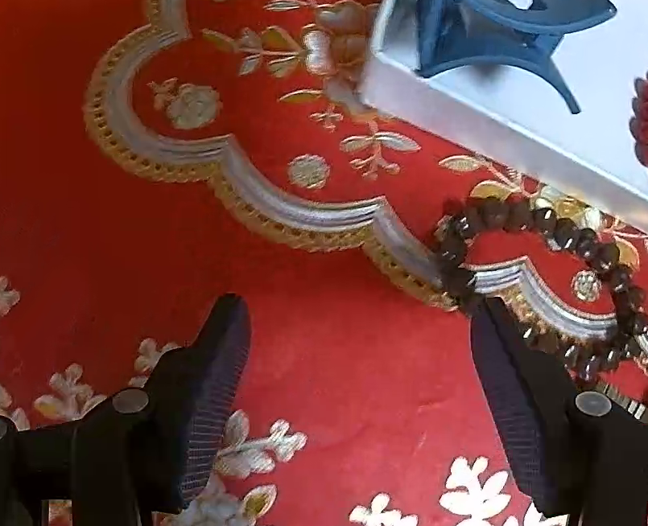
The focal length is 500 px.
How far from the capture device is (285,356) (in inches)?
5.78

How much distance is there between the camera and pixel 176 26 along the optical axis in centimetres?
15.5

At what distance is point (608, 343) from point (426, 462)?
2.91 inches

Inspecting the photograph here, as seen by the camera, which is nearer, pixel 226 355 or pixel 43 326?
pixel 226 355

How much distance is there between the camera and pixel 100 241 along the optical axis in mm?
147

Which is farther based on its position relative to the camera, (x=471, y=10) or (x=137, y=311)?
(x=137, y=311)

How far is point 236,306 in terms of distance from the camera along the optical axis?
0.115m

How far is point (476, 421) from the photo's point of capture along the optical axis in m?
0.148

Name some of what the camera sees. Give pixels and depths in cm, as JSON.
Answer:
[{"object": "red floral tablecloth", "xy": [59, 164], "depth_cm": 14.8}]

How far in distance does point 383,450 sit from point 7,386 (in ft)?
0.411

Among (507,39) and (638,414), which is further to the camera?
(638,414)

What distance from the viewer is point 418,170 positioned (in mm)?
154

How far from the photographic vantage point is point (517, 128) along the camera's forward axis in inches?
4.86

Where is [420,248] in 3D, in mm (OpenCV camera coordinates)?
(30, -4, 152)

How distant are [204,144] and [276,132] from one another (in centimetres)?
2.4

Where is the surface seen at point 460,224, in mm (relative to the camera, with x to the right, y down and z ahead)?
(43, -12, 152)

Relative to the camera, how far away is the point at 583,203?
0.515 feet

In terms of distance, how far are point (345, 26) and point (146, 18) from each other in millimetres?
72
